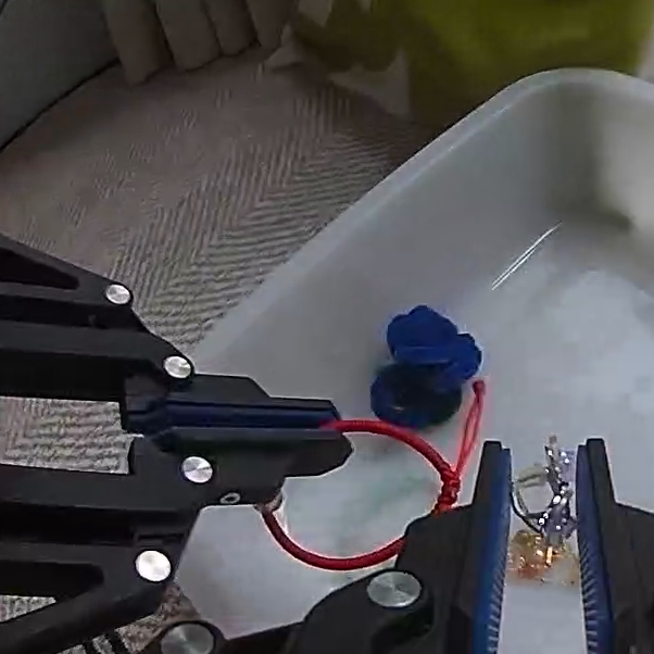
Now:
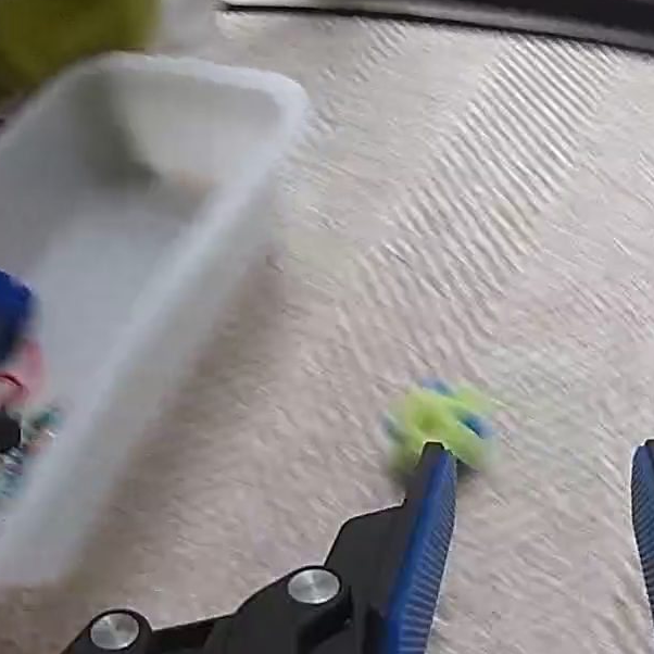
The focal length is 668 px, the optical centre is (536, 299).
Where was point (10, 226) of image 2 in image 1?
[441, 245]
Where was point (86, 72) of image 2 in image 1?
[566, 83]
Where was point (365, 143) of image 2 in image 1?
out of view
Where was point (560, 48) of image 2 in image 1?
out of view
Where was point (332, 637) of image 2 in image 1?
on the gripper
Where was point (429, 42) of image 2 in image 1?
out of view
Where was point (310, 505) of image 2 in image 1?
out of view
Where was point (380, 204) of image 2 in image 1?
out of view
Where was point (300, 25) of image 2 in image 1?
out of view
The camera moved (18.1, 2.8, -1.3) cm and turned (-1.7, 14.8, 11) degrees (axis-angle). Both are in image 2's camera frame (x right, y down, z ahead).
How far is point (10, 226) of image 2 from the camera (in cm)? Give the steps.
Match in image 1: (441, 245)
Lens distortion: too large to triangulate
Depth: about 29.6 cm
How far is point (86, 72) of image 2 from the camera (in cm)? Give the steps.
Match in image 1: (566, 83)
Lens distortion: too large to triangulate
Depth: about 31.2 cm
